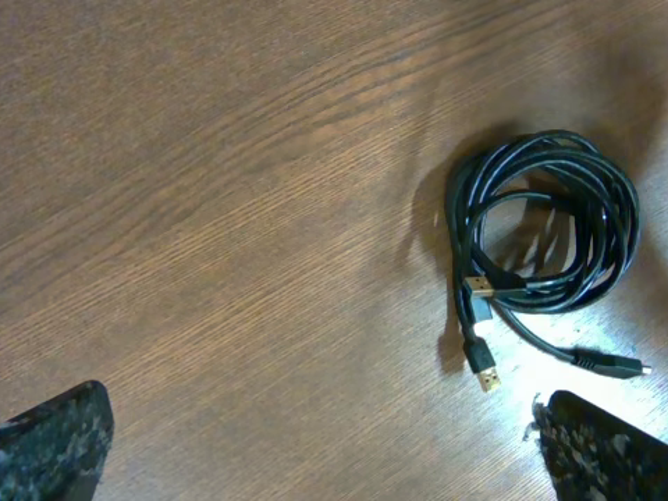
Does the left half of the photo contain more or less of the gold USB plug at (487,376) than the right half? less
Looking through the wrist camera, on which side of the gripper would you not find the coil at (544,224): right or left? left
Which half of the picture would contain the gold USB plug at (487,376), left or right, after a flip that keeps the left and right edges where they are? right
